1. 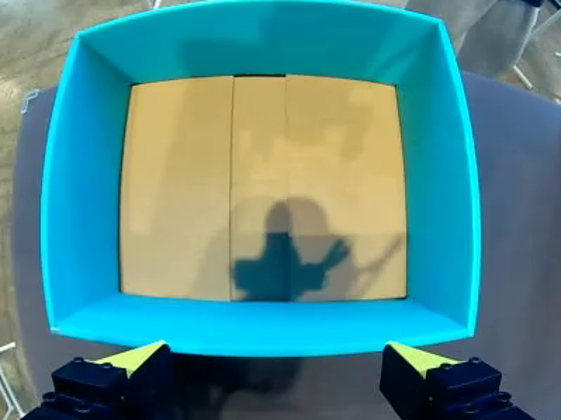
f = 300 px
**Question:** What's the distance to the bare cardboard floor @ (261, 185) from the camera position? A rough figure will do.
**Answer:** 342 mm

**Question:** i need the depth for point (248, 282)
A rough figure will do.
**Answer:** 332 mm

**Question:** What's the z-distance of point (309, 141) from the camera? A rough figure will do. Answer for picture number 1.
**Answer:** 347 mm

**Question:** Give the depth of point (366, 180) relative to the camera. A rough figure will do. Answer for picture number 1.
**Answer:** 345 mm

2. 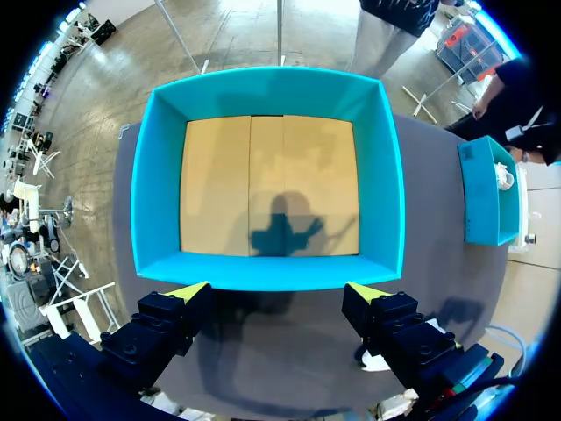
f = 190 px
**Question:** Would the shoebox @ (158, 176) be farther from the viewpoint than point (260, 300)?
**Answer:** no

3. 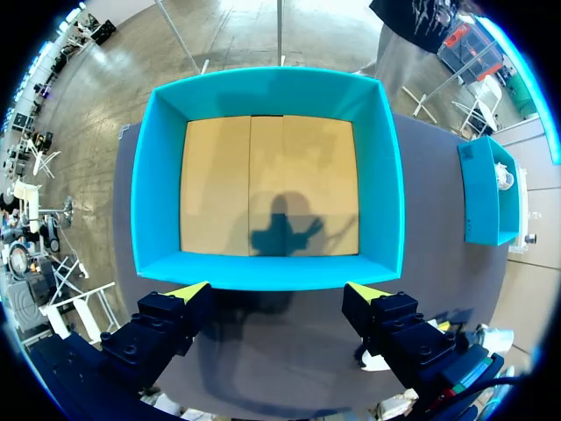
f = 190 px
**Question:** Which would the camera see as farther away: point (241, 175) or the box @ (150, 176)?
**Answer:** point (241, 175)

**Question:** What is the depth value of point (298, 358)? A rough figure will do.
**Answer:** 342 mm

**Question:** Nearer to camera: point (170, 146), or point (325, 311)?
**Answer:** point (170, 146)

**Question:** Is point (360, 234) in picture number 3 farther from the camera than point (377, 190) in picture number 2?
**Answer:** yes

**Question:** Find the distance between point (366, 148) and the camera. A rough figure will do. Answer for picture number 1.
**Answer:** 348 mm

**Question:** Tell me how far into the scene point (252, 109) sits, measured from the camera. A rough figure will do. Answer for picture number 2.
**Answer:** 314 mm

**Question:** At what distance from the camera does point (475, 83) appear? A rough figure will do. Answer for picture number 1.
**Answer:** 367 mm

